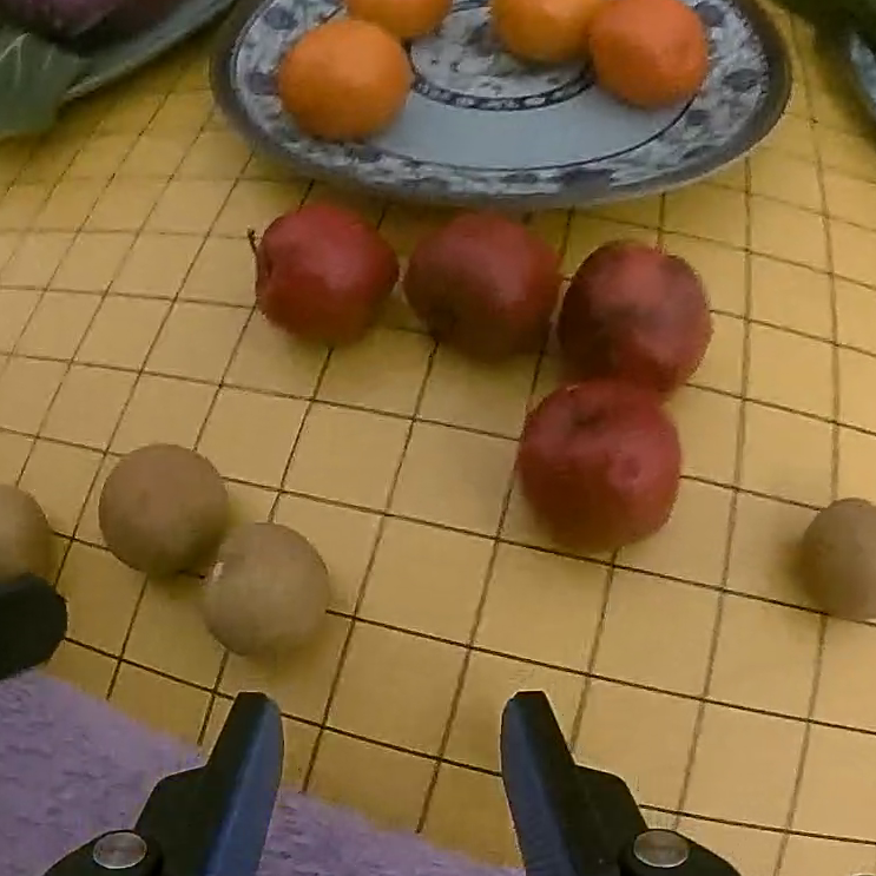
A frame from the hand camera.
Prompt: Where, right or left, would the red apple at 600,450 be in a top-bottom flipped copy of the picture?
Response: right

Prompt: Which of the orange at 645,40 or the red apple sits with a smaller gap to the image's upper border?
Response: the orange

